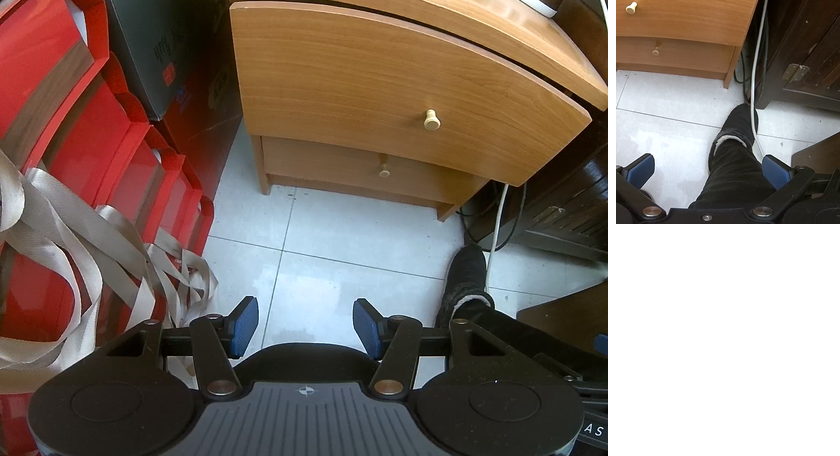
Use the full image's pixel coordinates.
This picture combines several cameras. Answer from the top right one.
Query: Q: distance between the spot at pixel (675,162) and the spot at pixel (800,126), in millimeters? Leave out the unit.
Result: 415
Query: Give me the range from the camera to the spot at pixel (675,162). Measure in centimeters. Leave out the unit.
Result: 49.9
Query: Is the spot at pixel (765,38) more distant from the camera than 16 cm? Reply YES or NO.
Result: YES.
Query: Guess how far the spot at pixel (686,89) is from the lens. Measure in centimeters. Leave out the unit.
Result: 58.0
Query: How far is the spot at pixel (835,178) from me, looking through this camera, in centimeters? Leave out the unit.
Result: 7.7
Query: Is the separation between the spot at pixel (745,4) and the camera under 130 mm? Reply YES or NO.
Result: NO.
